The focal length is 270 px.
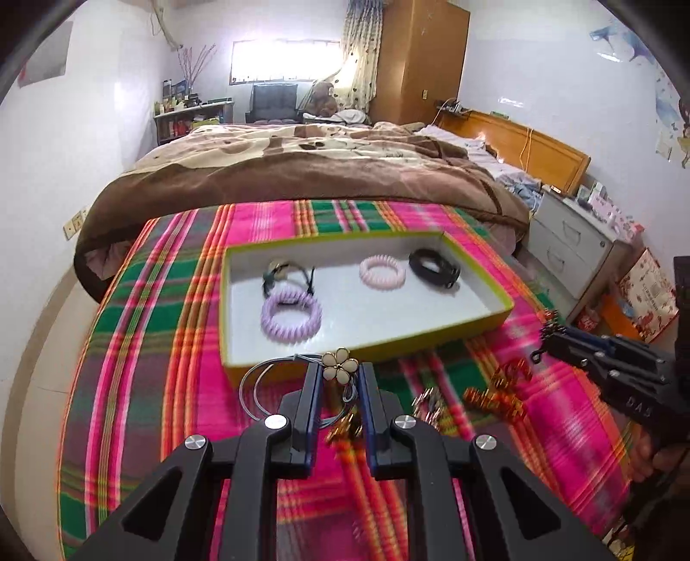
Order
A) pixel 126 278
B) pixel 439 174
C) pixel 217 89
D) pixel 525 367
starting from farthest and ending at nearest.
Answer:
pixel 217 89 → pixel 439 174 → pixel 126 278 → pixel 525 367

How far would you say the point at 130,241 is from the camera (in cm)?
57.9

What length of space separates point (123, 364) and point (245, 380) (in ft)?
0.417

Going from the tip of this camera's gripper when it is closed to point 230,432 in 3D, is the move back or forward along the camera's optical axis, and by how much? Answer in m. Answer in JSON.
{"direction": "forward", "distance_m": 0.027}

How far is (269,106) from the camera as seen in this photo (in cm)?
205.7

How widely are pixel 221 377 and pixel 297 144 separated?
1033 mm

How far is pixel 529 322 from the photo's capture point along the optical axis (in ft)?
0.894

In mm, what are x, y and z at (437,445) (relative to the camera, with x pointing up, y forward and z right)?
(-40, 62, 27)

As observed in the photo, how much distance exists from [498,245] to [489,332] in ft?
0.775

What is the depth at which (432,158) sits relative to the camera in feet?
3.759

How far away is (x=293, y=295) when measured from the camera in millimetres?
246

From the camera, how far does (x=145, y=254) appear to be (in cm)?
28.1

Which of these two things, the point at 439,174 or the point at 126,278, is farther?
the point at 439,174

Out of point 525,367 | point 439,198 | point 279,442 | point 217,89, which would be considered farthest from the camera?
point 217,89

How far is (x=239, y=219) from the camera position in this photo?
36.9 cm

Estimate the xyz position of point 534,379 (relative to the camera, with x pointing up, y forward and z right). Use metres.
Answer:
(-0.081, 0.212, 0.199)

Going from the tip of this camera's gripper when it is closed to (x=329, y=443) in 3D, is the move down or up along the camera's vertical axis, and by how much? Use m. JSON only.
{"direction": "down", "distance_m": 0.062}

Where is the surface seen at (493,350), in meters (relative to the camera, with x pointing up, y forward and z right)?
(-0.050, 0.236, 0.154)

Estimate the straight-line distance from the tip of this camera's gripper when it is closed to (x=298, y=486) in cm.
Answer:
8.8

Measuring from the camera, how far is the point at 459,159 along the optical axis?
117.5cm

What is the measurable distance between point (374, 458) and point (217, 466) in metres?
0.045

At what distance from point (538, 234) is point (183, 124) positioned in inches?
114.48

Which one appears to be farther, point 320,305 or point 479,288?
point 479,288

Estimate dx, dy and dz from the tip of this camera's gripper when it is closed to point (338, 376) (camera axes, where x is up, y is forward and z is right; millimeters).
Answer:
(0, -10, -1)

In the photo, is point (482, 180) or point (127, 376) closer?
point (127, 376)

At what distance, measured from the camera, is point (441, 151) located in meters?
1.208

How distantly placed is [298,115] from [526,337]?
2723mm
